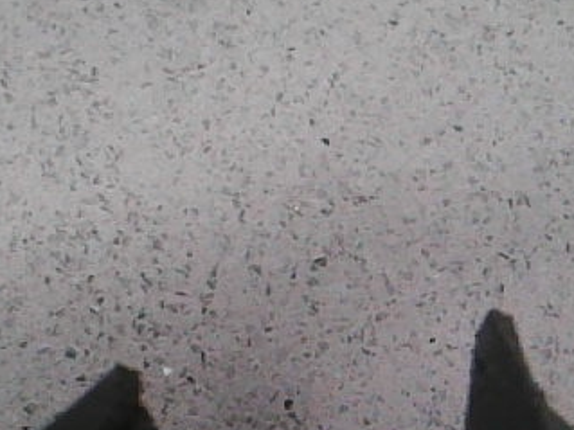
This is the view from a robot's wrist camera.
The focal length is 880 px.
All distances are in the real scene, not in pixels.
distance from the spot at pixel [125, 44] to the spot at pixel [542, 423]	205 mm.
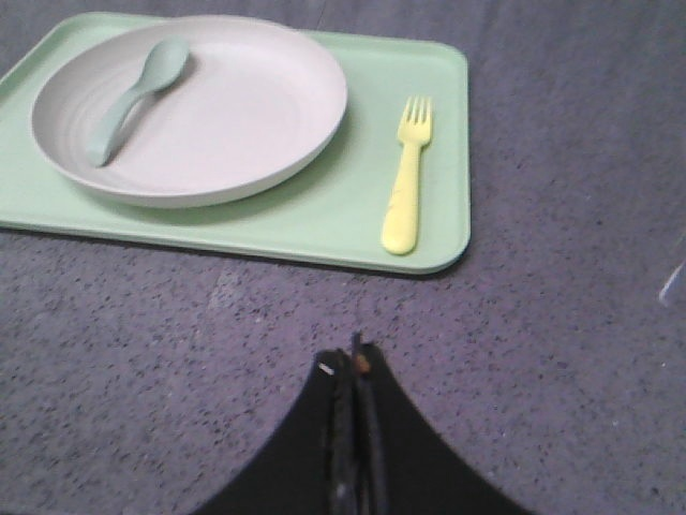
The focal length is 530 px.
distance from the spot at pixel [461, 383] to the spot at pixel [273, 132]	235 mm.
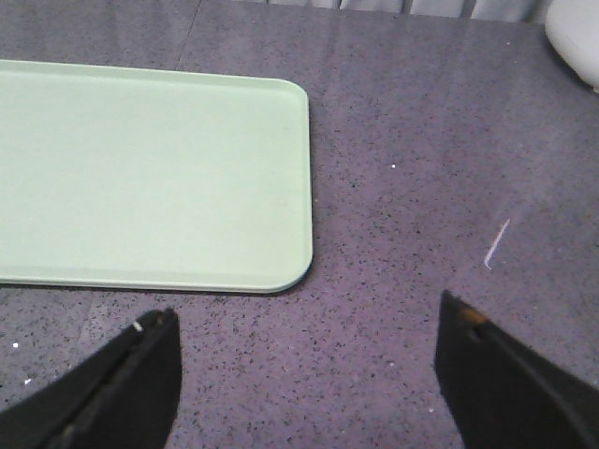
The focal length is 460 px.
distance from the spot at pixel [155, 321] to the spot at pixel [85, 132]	363 mm.
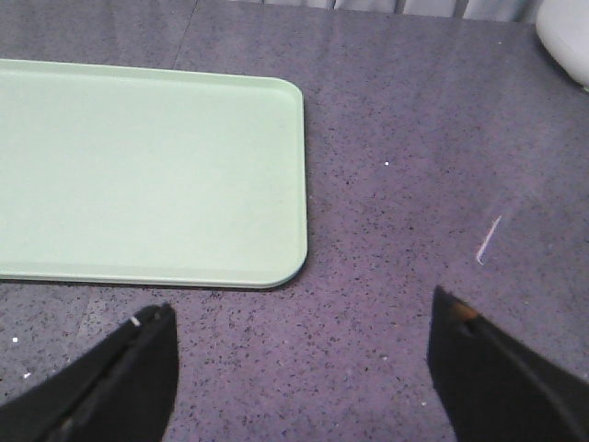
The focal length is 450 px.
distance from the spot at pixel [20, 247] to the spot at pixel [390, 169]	306 mm.
